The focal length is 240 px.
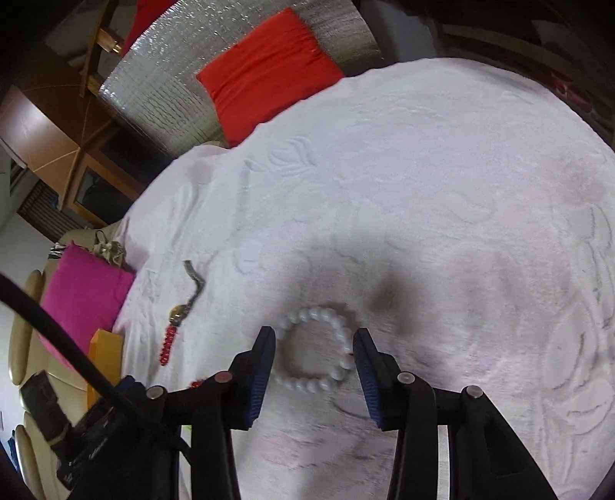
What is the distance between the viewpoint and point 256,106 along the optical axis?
525 millimetres

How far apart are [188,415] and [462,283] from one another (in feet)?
0.515

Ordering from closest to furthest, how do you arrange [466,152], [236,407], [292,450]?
[236,407]
[292,450]
[466,152]

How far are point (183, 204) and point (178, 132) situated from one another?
0.593m

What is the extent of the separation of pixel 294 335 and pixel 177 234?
0.370m

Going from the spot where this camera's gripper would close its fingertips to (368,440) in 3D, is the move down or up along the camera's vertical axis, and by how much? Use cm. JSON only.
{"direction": "down", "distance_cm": 6.2}

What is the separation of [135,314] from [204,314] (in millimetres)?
257

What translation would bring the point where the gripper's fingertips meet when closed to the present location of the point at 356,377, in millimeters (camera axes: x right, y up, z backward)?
(26, -29, -3)

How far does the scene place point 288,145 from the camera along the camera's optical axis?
32.5cm

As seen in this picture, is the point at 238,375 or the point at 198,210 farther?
the point at 198,210

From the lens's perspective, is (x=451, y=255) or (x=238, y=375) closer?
(x=238, y=375)

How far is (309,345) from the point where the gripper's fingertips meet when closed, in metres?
0.033

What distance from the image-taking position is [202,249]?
1.007 feet

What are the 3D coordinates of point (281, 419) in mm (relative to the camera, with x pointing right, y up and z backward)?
(-21, -104, -142)

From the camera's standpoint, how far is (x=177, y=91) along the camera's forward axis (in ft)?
1.938

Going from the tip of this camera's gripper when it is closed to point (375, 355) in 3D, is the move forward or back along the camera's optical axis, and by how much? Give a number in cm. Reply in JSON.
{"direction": "back", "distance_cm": 3.6}

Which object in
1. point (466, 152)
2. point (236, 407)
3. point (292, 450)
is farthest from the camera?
point (466, 152)

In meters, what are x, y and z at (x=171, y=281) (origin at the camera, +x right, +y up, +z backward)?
(-0.222, -0.016, -0.328)

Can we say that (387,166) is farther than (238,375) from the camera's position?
Yes

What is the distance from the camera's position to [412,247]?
0.504 feet

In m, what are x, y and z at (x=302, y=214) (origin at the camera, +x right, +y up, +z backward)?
(-0.008, 0.054, -0.221)

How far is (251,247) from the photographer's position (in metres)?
0.240

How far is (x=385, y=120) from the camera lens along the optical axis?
235mm

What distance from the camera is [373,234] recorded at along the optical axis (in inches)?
6.86

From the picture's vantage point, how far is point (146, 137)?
0.710 meters

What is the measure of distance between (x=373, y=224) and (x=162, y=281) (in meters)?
0.356

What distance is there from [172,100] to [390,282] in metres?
1.004
